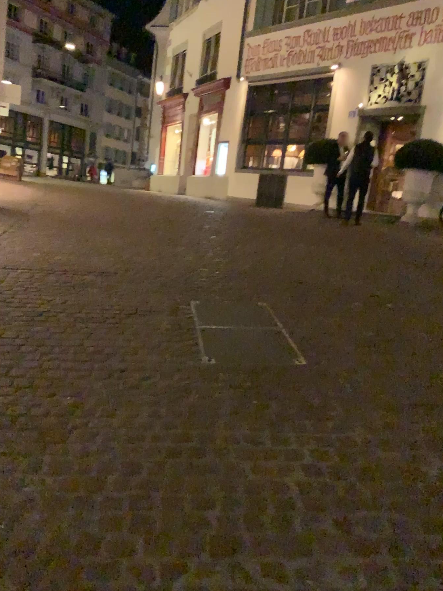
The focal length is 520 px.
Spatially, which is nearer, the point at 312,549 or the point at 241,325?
the point at 312,549

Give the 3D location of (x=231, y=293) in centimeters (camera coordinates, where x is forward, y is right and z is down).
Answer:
(455, 8, -2)

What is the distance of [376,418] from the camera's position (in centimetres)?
261

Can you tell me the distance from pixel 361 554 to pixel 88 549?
889mm

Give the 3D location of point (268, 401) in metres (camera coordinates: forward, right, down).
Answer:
(2.72, 0.24, 0.55)

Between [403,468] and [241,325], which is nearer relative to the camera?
[403,468]

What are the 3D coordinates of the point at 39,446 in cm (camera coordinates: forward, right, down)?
(220, -76, 63)

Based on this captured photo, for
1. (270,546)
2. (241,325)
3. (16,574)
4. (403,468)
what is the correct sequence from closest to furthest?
1. (16,574)
2. (270,546)
3. (403,468)
4. (241,325)

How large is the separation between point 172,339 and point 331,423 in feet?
4.16

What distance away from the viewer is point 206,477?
6.81 feet

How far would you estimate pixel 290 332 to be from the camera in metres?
3.71

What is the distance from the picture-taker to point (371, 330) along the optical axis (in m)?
3.86

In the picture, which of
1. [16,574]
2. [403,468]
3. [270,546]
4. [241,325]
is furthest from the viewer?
[241,325]

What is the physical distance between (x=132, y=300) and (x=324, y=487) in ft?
8.13

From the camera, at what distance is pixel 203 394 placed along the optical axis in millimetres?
2746

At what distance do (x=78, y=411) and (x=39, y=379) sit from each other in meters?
0.42

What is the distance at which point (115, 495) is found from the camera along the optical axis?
194 centimetres

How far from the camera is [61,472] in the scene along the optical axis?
6.68ft

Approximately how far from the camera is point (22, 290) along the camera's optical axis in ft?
13.8

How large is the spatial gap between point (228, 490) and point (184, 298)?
8.00 feet

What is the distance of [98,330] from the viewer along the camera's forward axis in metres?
3.50

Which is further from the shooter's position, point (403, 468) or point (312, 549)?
point (403, 468)

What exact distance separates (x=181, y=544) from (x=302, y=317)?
8.25 feet
